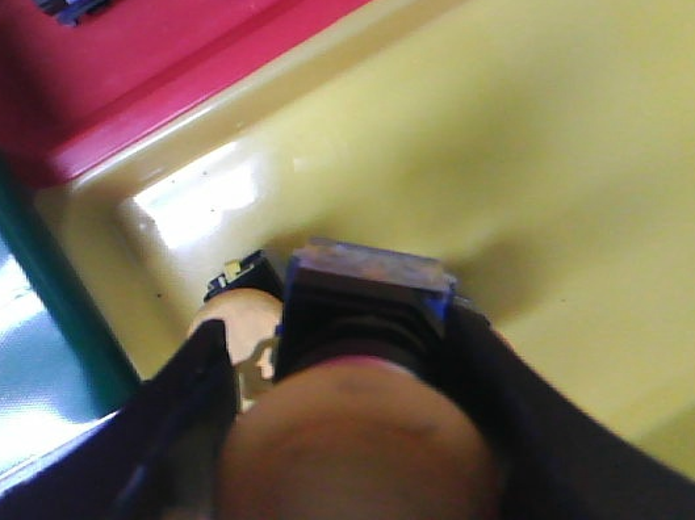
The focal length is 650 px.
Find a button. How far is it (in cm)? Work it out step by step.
Position in the image: (363, 448)
Opposite edges: (229, 438), (482, 438)
Apparent span = 482 - 229 = 253 px
True span ~ 3.0 cm
Depth = focal length * true span / apparent span = 650 * 3.0 / 253 = 7.7 cm
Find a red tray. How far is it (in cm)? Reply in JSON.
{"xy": [154, 62], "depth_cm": 28.4}
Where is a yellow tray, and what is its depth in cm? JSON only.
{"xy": [547, 152], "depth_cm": 29.2}
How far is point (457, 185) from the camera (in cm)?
29.2
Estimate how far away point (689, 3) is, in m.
0.290
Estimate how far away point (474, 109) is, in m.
0.290
